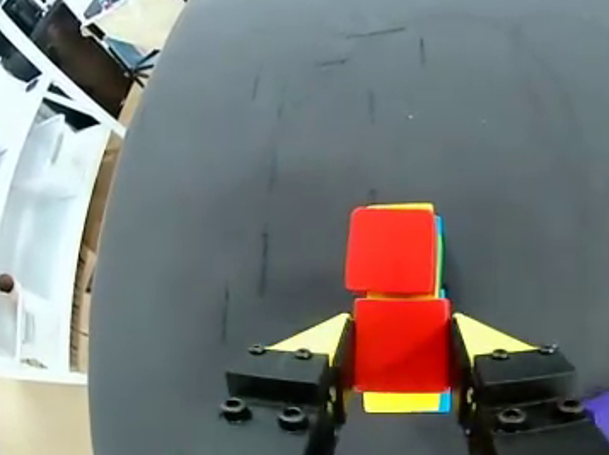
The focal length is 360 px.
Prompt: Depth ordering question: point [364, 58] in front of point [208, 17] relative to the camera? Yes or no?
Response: yes

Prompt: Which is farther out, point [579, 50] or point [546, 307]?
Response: point [579, 50]

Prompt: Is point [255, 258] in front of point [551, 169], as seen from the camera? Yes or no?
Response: no

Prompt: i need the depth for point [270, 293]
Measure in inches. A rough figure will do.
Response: 10 inches

